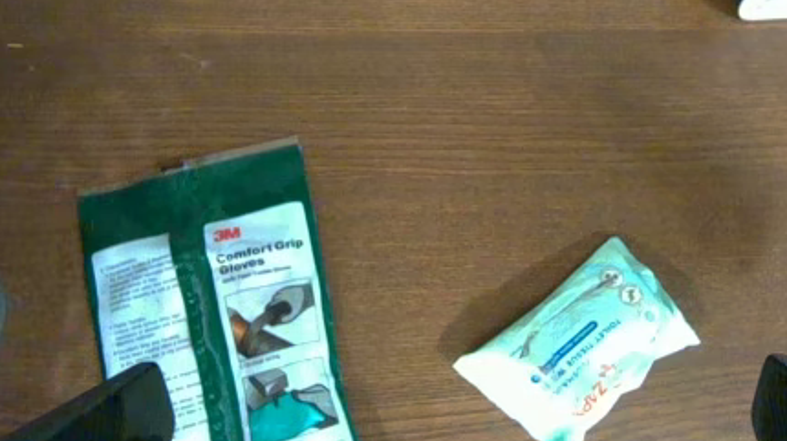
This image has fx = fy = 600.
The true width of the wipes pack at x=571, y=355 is 66 millimeters.
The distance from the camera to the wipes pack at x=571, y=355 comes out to 335 millimeters.
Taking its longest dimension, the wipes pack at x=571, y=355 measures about 114 millimeters.
